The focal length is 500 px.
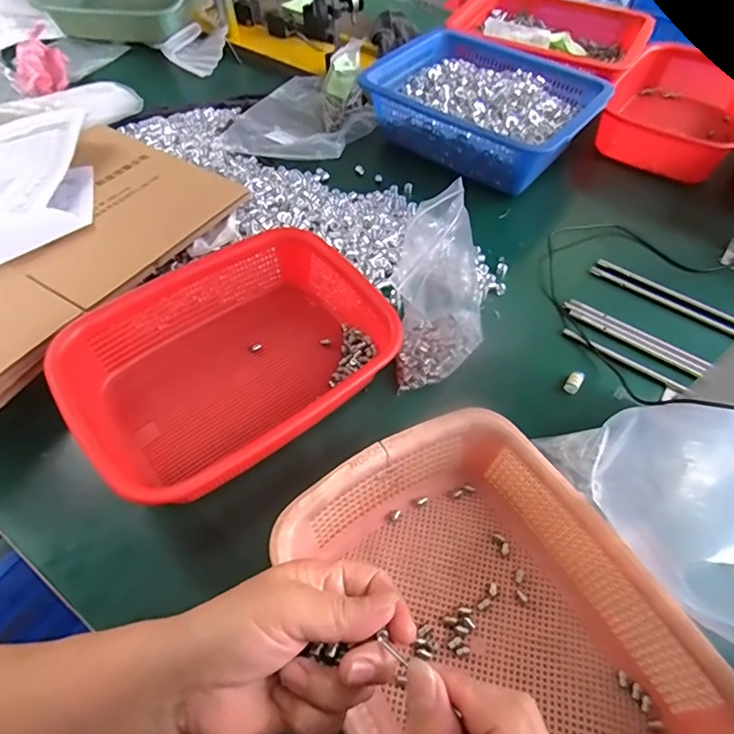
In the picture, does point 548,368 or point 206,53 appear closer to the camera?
point 548,368

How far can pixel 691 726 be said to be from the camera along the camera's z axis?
33.0 centimetres

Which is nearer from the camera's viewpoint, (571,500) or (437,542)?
(571,500)

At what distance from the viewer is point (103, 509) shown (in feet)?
1.424

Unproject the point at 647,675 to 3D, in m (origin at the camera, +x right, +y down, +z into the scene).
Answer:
(0.200, 0.220, 0.354)

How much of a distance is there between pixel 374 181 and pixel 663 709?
67.0 cm

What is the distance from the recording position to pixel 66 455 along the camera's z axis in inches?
18.47

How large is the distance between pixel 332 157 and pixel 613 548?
603 mm

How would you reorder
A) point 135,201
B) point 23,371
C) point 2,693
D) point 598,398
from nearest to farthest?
point 2,693 < point 23,371 < point 598,398 < point 135,201

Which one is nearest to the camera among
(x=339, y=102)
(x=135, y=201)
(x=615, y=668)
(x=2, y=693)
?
(x=2, y=693)

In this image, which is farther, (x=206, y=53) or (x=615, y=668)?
(x=206, y=53)

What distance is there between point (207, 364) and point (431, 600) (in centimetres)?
31.5

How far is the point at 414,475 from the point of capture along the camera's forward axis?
43.0cm

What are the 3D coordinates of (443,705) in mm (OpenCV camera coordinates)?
(32, 142, 209)

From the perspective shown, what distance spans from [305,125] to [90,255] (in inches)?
16.76

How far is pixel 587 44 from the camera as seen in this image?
35.30 inches

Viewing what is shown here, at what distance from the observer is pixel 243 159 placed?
72.3 cm

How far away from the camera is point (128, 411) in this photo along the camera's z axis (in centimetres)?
48.0

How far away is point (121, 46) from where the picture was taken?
953 mm

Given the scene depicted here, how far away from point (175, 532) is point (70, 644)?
0.511 feet

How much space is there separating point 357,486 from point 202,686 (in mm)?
181

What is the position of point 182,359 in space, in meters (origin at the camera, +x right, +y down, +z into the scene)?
(-0.197, -0.009, 0.530)

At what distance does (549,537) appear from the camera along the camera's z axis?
1.317ft
